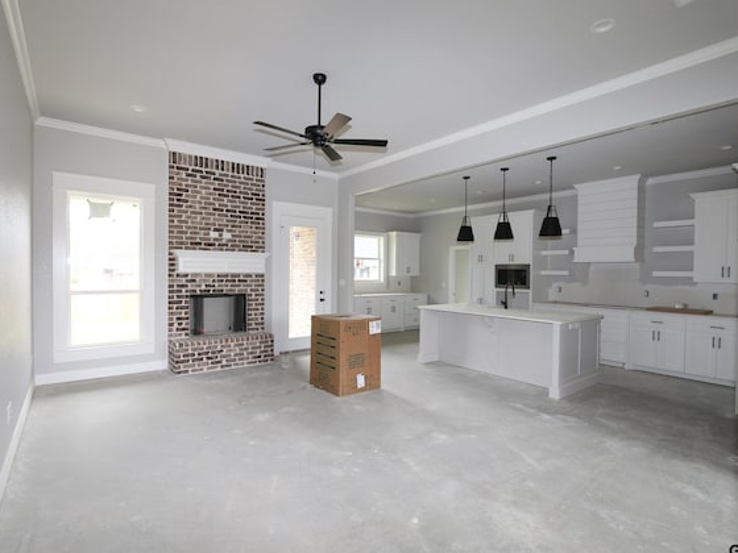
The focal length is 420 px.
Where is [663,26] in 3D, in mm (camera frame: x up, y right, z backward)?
(1651, 1947, -2772)

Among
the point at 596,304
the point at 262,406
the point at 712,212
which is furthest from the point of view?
the point at 596,304

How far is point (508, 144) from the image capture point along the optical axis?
4.34 meters

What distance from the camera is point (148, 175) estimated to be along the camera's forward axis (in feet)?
17.4

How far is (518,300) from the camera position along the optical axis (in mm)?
7967

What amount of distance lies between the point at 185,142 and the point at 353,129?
7.42 ft

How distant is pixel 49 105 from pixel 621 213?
288 inches

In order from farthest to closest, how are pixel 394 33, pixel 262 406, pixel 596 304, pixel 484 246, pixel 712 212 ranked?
1. pixel 484 246
2. pixel 596 304
3. pixel 712 212
4. pixel 262 406
5. pixel 394 33

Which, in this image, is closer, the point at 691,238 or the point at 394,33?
the point at 394,33

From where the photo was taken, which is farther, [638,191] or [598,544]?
[638,191]

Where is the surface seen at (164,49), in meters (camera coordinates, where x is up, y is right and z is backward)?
(1.69, -1.53, -3.16)

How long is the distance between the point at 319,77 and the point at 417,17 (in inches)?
41.4

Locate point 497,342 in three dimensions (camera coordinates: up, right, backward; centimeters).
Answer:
(-84, 162, -531)

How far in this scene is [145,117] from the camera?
4.56m

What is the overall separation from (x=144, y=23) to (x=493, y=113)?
311 centimetres

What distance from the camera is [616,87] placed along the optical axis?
3.51 m

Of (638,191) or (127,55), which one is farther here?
(638,191)

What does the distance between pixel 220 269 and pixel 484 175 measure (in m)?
4.08

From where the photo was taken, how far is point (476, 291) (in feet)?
27.8

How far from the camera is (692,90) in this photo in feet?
10.2

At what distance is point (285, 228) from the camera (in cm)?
642

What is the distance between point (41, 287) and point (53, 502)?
10.1 feet

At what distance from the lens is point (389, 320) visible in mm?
9107
